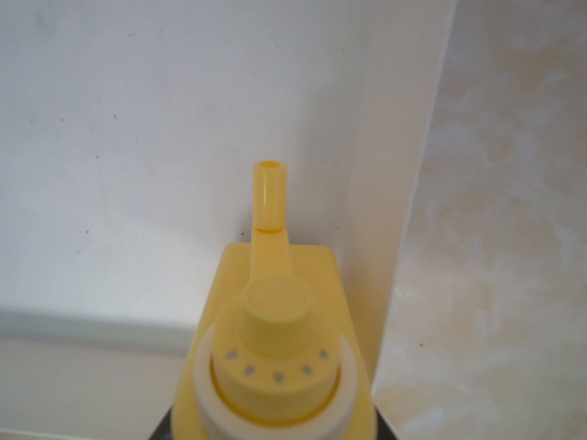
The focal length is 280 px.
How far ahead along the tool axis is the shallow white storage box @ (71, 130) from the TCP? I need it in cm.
7

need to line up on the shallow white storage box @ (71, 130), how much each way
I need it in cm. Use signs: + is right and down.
(-9, -7)

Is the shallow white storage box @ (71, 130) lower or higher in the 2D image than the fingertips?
higher

